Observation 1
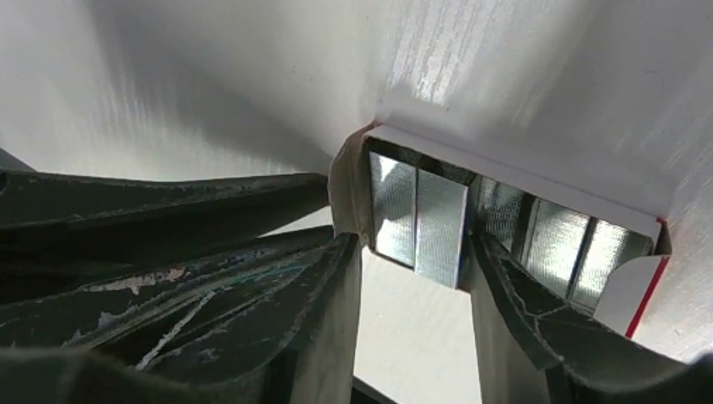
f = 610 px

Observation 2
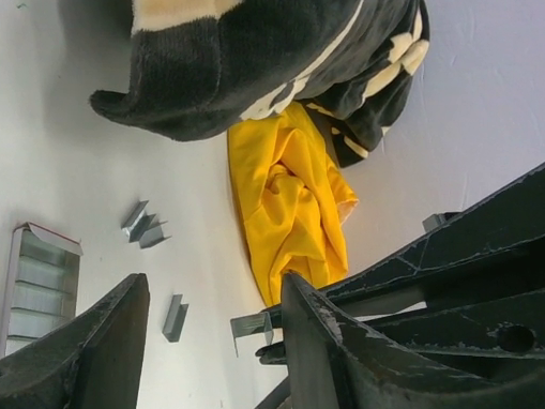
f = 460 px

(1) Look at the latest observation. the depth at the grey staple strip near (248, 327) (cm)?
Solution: 16.7 cm.
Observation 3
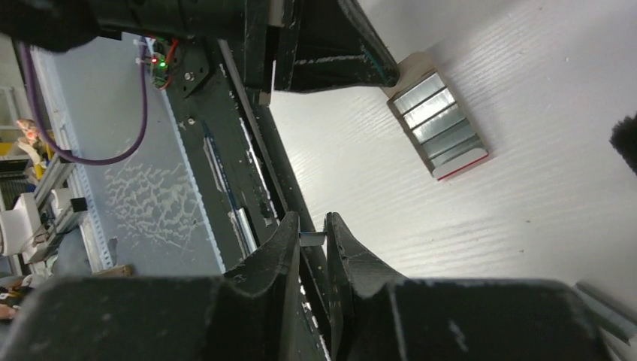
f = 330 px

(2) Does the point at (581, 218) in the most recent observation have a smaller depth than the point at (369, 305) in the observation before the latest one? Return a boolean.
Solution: False
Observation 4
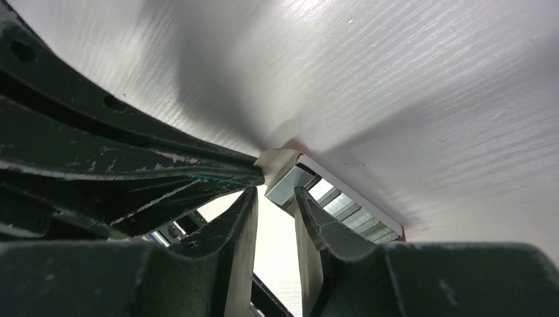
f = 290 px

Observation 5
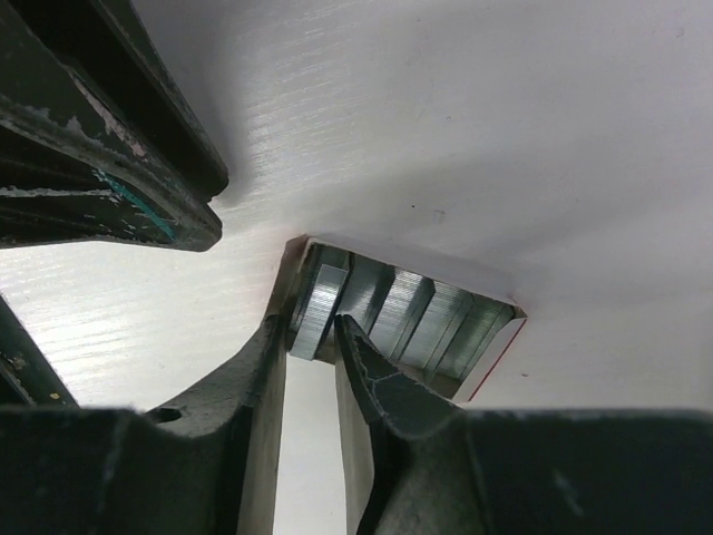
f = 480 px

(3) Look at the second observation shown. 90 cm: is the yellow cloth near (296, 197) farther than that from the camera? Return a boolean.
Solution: False
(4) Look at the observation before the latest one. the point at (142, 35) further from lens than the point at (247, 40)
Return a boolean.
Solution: True
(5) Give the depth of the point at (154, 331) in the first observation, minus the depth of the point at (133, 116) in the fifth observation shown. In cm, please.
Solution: 4.9 cm.
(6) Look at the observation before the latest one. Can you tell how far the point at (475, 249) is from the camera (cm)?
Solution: 3.4 cm.
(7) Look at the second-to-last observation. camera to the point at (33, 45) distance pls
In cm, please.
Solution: 10.0 cm.
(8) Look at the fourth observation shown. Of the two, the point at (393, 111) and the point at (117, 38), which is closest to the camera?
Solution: The point at (393, 111).
